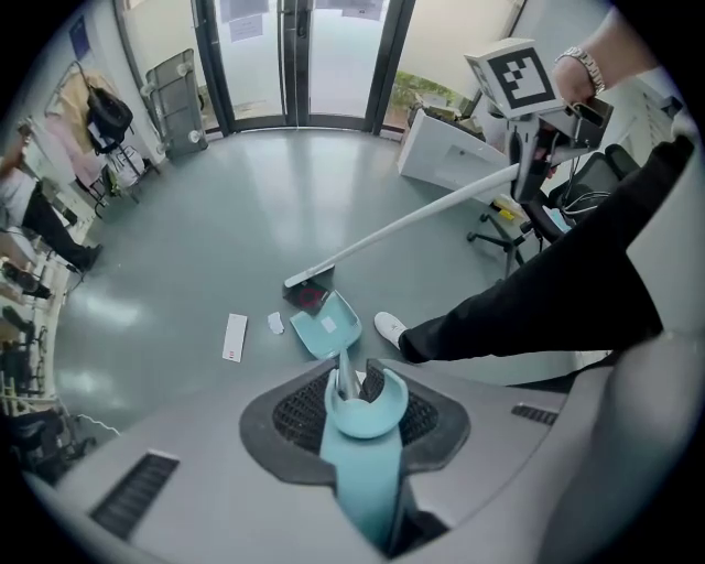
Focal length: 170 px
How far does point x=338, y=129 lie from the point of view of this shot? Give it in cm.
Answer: The depth is 144.9 centimeters.
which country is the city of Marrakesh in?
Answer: Marrakesh is in Morocco.
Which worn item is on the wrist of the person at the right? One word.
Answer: Watch
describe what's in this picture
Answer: A fisheye view of a room where a gripper holds a light blue handle above a dustpan on a grey-green floor, while a person at the right holds a device attached to a long white pole, with litter on the floor and glass doors at the back.
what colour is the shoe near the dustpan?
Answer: white
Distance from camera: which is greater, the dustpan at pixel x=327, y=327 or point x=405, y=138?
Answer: That would be point x=405, y=138.
